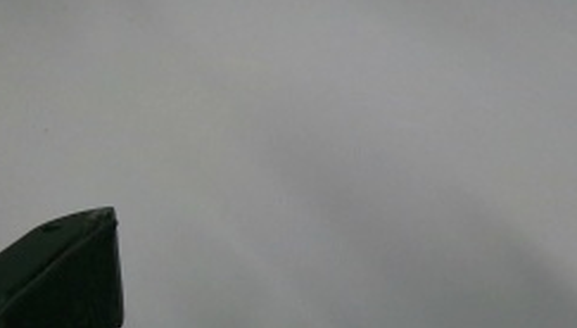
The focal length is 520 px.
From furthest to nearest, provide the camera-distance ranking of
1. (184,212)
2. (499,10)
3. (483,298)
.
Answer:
(499,10) → (184,212) → (483,298)

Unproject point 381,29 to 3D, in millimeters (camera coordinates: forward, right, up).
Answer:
(215, 39, 56)

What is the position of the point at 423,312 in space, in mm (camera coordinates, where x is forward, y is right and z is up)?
(143, 39, -42)

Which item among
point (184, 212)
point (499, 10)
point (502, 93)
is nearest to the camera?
point (184, 212)

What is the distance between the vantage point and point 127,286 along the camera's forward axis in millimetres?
155

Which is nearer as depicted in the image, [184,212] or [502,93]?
[184,212]

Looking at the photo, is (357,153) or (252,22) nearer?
(357,153)

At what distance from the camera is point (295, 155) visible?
17.9cm

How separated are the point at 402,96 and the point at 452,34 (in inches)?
1.65

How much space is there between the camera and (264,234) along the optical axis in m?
0.162

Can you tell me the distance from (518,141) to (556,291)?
0.056 meters

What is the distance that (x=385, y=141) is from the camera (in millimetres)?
180

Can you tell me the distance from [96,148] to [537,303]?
0.504ft

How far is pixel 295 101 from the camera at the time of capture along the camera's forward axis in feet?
0.638

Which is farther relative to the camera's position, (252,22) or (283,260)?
(252,22)

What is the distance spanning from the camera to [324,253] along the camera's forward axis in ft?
0.513

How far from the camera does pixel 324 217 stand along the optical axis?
16.4 centimetres

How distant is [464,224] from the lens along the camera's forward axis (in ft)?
0.519

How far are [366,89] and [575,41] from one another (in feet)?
0.293

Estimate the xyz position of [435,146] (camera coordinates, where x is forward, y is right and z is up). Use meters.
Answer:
(0.177, 0.051, 0.006)

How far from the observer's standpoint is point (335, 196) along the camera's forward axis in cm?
16.8

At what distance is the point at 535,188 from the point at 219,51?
131 millimetres

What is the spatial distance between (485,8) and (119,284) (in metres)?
0.193
